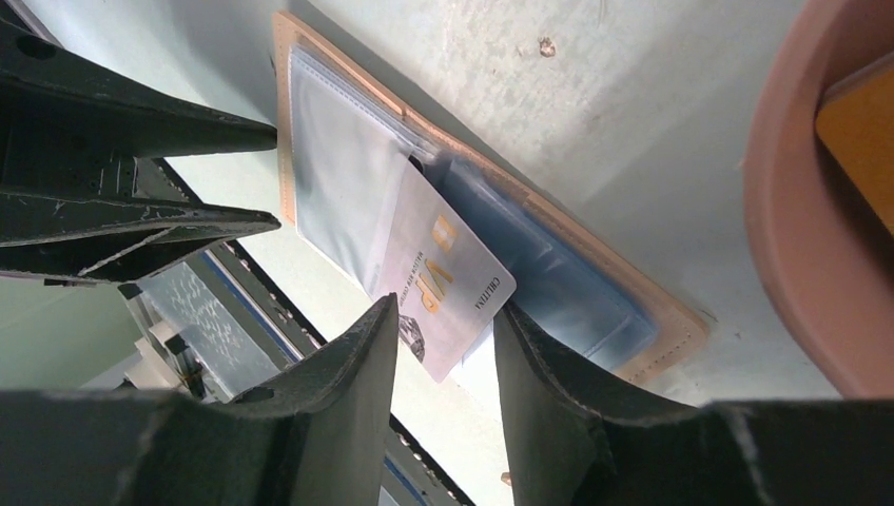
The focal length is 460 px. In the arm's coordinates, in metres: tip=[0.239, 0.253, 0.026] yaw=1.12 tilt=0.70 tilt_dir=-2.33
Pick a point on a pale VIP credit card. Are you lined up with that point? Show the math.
Pale VIP credit card: at (438, 276)
Where the gripper would land if lowered vertically: (451, 299)
Gap right in the image ≈ -0.006 m
Gap up in the image ≈ 0.006 m
Image right, in the arm's axes = (cos(yaw), sin(yaw)) = (cos(1.12), sin(1.12)) = (0.436, 0.900)
Image up, in the arm's axes = (-sin(yaw), cos(yaw)) = (-0.900, 0.436)
Move = gap right × image right + gap up × image up = -0.006 × (0.436, 0.900) + 0.006 × (-0.900, 0.436) = (-0.008, -0.003) m
Goal = tip + move = (0.239, 0.253) + (-0.008, -0.003) = (0.231, 0.250) m
Distance to move = √((-0.008)² + (-0.003)²) = 0.009 m
Lined up (within 0.02 m)? 0.009 < 0.02, so yes
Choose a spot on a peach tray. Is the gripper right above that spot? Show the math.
Peach tray: at (780, 210)
Where the gripper would land if lowered vertically: (451, 299)
Gap right in the image ≈ 0.068 m
Gap up in the image ≈ 0.081 m
Image right, in the arm's axes = (cos(yaw), sin(yaw)) = (cos(1.12), sin(1.12)) = (0.436, 0.900)
Image up, in the arm's axes = (-sin(yaw), cos(yaw)) = (-0.900, 0.436)
Move = gap right × image right + gap up × image up = 0.068 × (0.436, 0.900) + 0.081 × (-0.900, 0.436) = (-0.043, 0.097) m
Goal = tip + move = (0.239, 0.253) + (-0.043, 0.097) = (0.196, 0.350) m
Distance to move = √((-0.043)² + 0.097²) = 0.106 m
Lined up (within 0.02 m)? 0.106 ≥ 0.02, so no
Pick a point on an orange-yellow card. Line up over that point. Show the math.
Orange-yellow card: at (859, 115)
Where the gripper would land if lowered vertically: (451, 299)
Gap right in the image ≈ 0.071 m
Gap up in the image ≈ 0.085 m
Image right, in the arm's axes = (cos(yaw), sin(yaw)) = (cos(1.12), sin(1.12)) = (0.436, 0.900)
Image up, in the arm's axes = (-sin(yaw), cos(yaw)) = (-0.900, 0.436)
Move = gap right × image right + gap up × image up = 0.071 × (0.436, 0.900) + 0.085 × (-0.900, 0.436) = (-0.046, 0.101) m
Goal = tip + move = (0.239, 0.253) + (-0.046, 0.101) = (0.193, 0.354) m
Distance to move = √((-0.046)² + 0.101²) = 0.111 m
Lined up already (within 0.02 m)? 0.111 ≥ 0.02, so no
